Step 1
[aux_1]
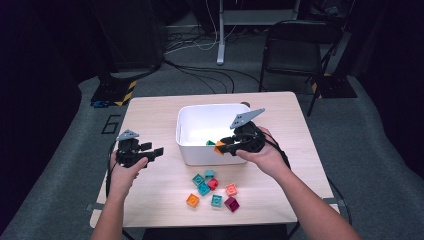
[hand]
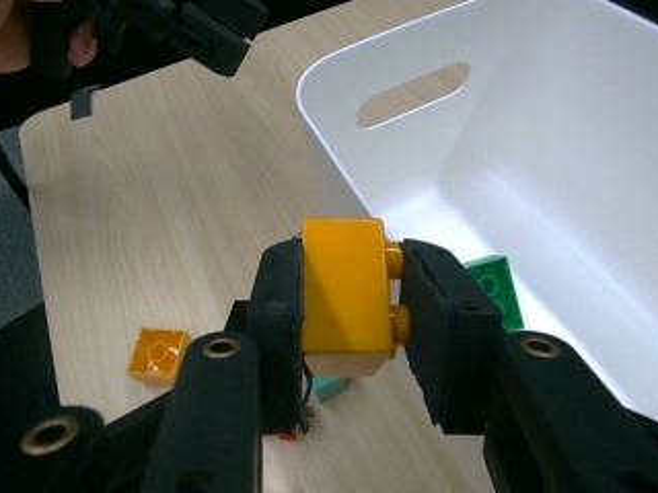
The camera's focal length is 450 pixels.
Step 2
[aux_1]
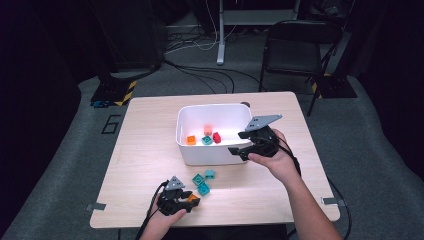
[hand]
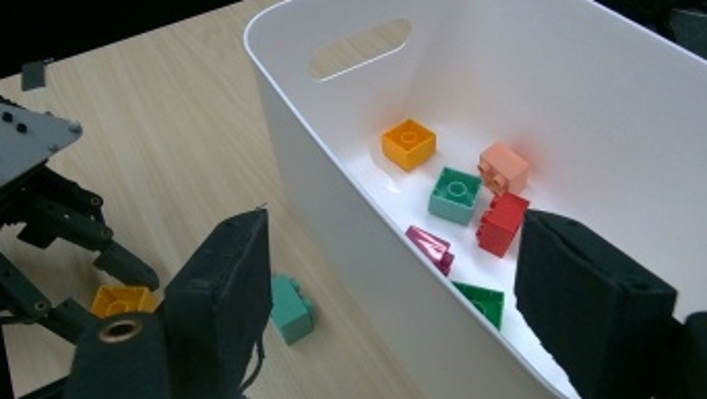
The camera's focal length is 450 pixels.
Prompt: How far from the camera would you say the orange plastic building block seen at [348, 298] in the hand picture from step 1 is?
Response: 0.100 metres

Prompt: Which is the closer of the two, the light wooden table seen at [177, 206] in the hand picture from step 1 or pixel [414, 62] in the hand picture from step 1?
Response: Pixel [414, 62] in the hand picture from step 1

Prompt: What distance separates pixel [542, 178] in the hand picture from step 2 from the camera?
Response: 0.334 metres

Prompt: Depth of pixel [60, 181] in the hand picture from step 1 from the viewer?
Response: 0.399 metres

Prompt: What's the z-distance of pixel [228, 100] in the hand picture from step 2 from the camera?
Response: 0.429 metres

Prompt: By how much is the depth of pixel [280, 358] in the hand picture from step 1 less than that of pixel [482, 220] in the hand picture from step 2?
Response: 0.229 metres

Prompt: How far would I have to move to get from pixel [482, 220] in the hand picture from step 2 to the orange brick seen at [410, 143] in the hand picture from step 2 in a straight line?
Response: 0.089 metres

